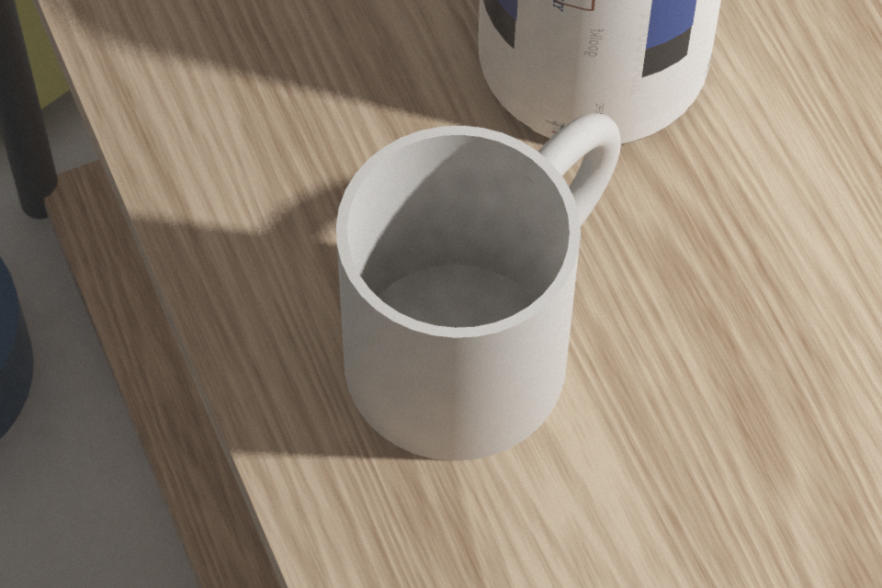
- How far is the mug at pixel (465, 265) located from pixel (212, 516), in cm? Leave out the unit.
= 33.8
- Of the two, pixel (48, 433) and the mug at pixel (465, 265), which one is farther back?
= pixel (48, 433)
- what is distance of pixel (505, 258) to the camera
Use cm. Leave out the unit.
= 77.2
- what is distance between pixel (148, 432) and pixel (417, 173)
Use cm. Leave out the unit.
= 40.4
- I want to know how far pixel (148, 432) is from the camera. Use cm. Leave out the unit.
= 110.6
- I'd like the distance from the camera to pixel (698, 563). Use cm. Leave out the unit.
= 74.2
